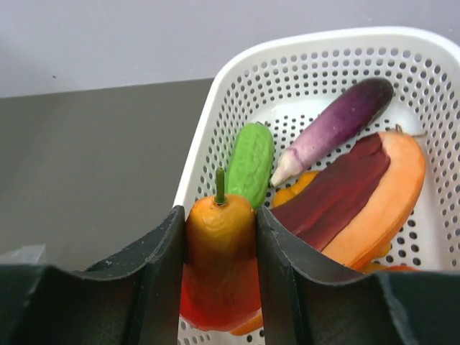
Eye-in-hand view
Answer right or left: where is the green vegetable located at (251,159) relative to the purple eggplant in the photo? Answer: left
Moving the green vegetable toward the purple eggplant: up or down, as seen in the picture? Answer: up
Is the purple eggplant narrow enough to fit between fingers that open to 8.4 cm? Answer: yep
